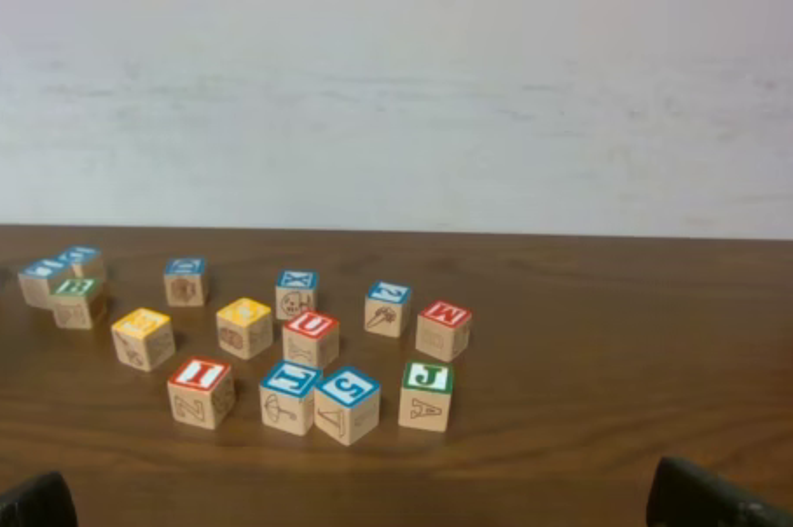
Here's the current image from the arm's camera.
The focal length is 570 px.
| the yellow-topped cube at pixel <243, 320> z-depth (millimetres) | 399 |
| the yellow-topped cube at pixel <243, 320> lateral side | left |
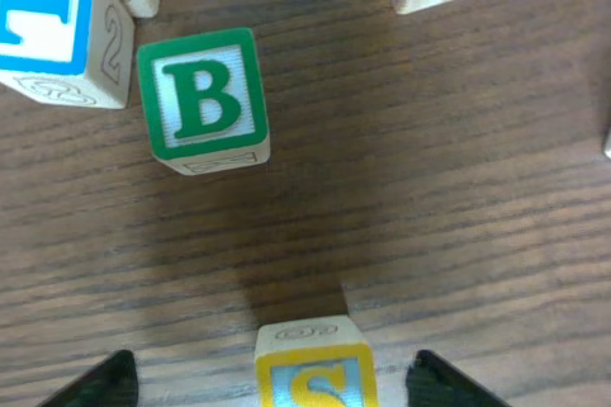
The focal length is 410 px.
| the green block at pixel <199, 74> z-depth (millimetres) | 103 |
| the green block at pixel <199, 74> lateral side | left |
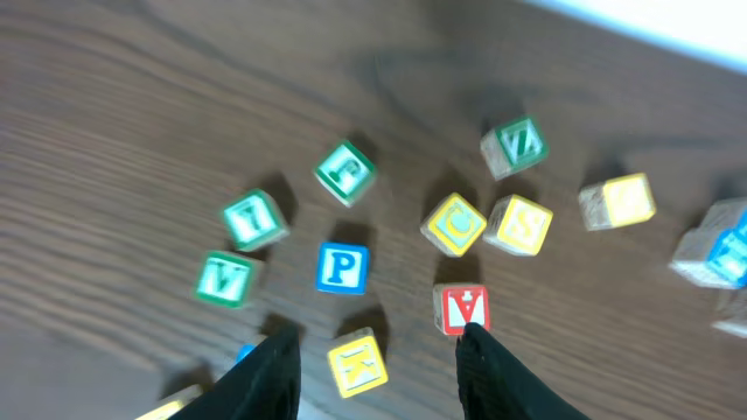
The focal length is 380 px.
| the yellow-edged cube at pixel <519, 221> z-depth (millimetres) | 248 |
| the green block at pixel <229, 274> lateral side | left |
